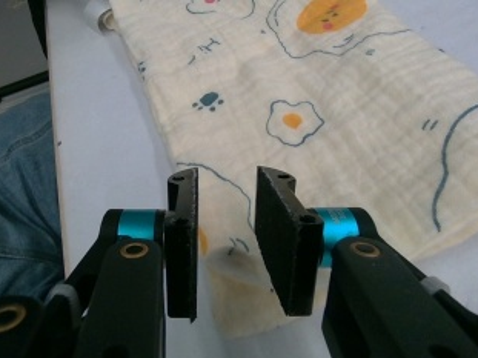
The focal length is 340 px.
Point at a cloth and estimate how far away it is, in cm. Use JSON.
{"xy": [298, 86], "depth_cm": 17.9}
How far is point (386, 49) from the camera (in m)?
0.156
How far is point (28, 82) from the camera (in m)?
1.402
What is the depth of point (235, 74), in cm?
19.6
